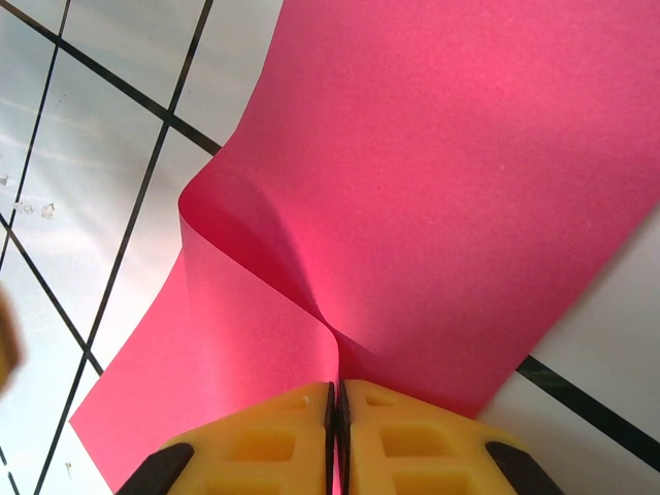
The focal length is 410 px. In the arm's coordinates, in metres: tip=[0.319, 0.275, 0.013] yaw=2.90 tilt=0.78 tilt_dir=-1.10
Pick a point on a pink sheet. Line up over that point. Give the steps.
Pink sheet: pixel (434, 169)
Going straight down, the gripper lands at: (345, 399)
Error right in the image ≈ 0.025 m
Error up in the image ≈ 0.050 m
Image right, in the arm's axes = (cos(yaw), sin(yaw)) = (cos(2.90), sin(2.90)) = (-0.971, 0.239)
Image up, in the arm's axes = (-sin(yaw), cos(yaw)) = (-0.239, -0.971)
Move = error right * image right + error up * image up = 0.025 * (-0.971, 0.239) + 0.050 * (-0.239, -0.971) = (-0.036, -0.043) m
New position = tip + move = (0.319, 0.275) + (-0.036, -0.043) = (0.283, 0.232) m
Length of the move = sqrt((-0.036)^2 + (-0.043)^2) = 0.056 m
Lined up before moving (within 0.02 m)? 0.056 >= 0.02, so no
